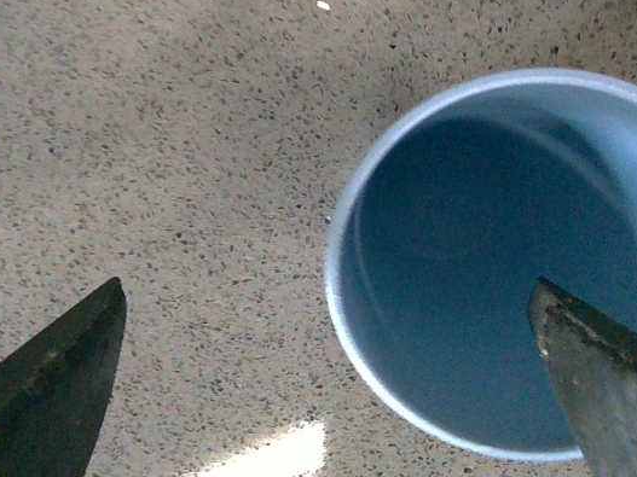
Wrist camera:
Would moving the gripper 40 mm in its pointing direction leave it still before the cup? Yes or no?
Answer: Yes.
Is the cup to the gripper's left or to its right?
Answer: Right.
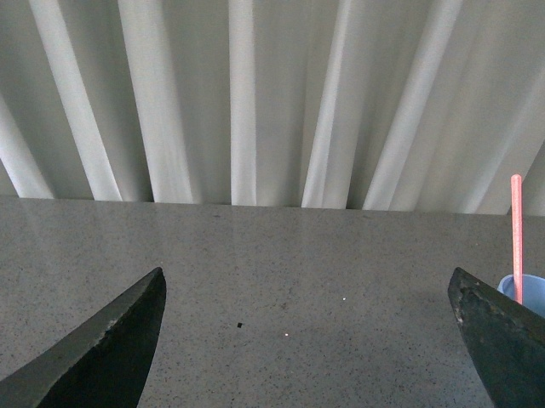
Would moving the gripper 460 mm in its pointing direction leave it still before the cup? Yes or no?
Answer: No.
Is the cup to the gripper's left or to its right?
Answer: Right.
